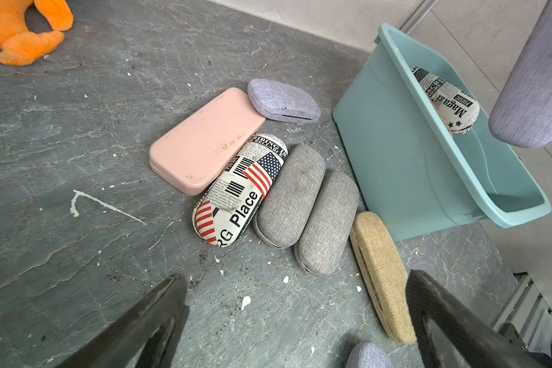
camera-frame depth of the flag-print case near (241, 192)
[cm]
Close to 26.2 cm.
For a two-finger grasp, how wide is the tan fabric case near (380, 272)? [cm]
Looks like 6.0 cm.
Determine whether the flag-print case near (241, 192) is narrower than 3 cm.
No
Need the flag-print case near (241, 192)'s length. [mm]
Roughly 158 mm.
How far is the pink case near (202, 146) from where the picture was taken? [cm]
The depth is 27.2 cm.
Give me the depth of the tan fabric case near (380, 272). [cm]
Around 30.5 cm.
